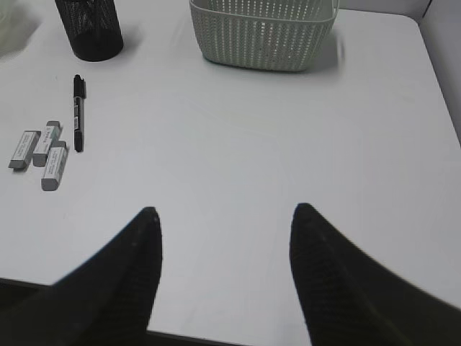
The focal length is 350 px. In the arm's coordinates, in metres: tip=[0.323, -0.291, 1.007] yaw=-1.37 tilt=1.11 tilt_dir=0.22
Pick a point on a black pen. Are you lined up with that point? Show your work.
Black pen: pixel (79, 83)
Where the gripper would land if lowered straight down: below the picture
Gap right in the picture ~ -0.205 m
Gap up in the picture ~ 0.340 m
Picture right, in the arm's axes = (cos(yaw), sin(yaw)) = (cos(-1.37), sin(-1.37)) = (0.199, -0.980)
Picture up, in the arm's axes = (-sin(yaw), cos(yaw)) = (0.980, 0.199)
Move = gap right * picture right + gap up * picture up = -0.205 * (0.199, -0.980) + 0.340 * (0.980, 0.199) = (0.292, 0.269) m
Target = tip + move = (0.323, -0.291) + (0.292, 0.269) = (0.615, -0.022) m
Distance to move = sqrt(0.292**2 + 0.269**2) = 0.397 m
Lined up (within 0.02 m)? 0.397 >= 0.02, so no
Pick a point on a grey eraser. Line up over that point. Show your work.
Grey eraser: pixel (21, 158)
Where the gripper would land if lowered straight down: below the picture
Gap right in the picture ~ -0.236 m
Gap up in the picture ~ 0.205 m
Picture right, in the arm's axes = (cos(yaw), sin(yaw)) = (cos(-1.37), sin(-1.37)) = (0.199, -0.980)
Picture up, in the arm's axes = (-sin(yaw), cos(yaw)) = (0.980, 0.199)
Move = gap right * picture right + gap up * picture up = -0.236 * (0.199, -0.980) + 0.205 * (0.980, 0.199) = (0.154, 0.272) m
Target = tip + move = (0.323, -0.291) + (0.154, 0.272) = (0.477, -0.019) m
Distance to move = sqrt(0.154**2 + 0.272**2) = 0.313 m
Lined up before moving (within 0.02 m)? 0.313 >= 0.02, so no
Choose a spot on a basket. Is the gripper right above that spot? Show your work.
Basket: pixel (277, 35)
Where the gripper would land if lowered straight down: below the picture
Gap right in the picture ~ 0.069 m
Gap up in the picture ~ 0.376 m
Picture right, in the arm's axes = (cos(yaw), sin(yaw)) = (cos(-1.37), sin(-1.37)) = (0.199, -0.980)
Picture up, in the arm's axes = (-sin(yaw), cos(yaw)) = (0.980, 0.199)
Move = gap right * picture right + gap up * picture up = 0.069 * (0.199, -0.980) + 0.376 * (0.980, 0.199) = (0.382, 0.007) m
Target = tip + move = (0.323, -0.291) + (0.382, 0.007) = (0.705, -0.284) m
Distance to move = sqrt(0.382**2 + 0.007**2) = 0.382 m
Lined up (within 0.02 m)? 0.382 >= 0.02, so no
